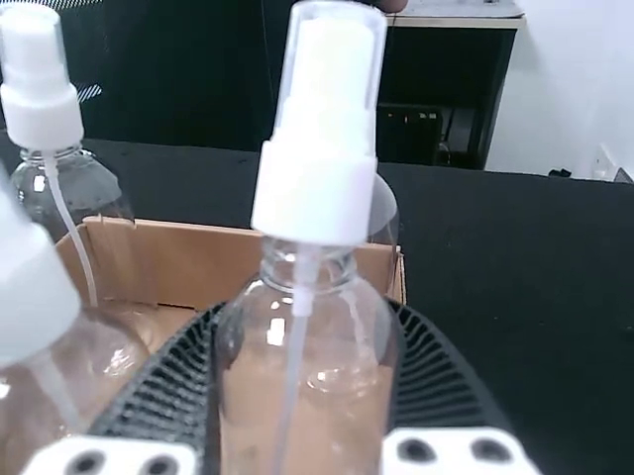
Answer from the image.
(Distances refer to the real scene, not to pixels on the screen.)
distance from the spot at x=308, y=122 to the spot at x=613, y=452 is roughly 173mm
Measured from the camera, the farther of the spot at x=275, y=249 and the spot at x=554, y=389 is the spot at x=554, y=389.
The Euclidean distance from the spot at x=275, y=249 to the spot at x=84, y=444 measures 51mm.
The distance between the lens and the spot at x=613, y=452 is 169mm.
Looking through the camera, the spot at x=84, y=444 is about 75mm away.
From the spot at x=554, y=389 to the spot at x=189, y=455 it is 172mm.
